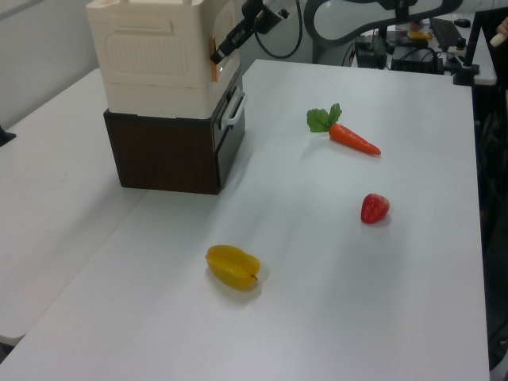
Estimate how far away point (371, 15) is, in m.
0.816
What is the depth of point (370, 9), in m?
0.811
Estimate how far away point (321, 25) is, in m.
0.833
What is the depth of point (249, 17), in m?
0.957
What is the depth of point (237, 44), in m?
0.970
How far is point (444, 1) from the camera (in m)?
0.792
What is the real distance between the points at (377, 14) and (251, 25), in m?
0.262
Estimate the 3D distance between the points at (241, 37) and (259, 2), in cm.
7.7
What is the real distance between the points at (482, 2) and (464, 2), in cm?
3.5
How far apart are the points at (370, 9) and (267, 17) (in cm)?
21.8
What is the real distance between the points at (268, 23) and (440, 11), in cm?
32.2
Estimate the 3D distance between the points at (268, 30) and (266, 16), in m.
0.041
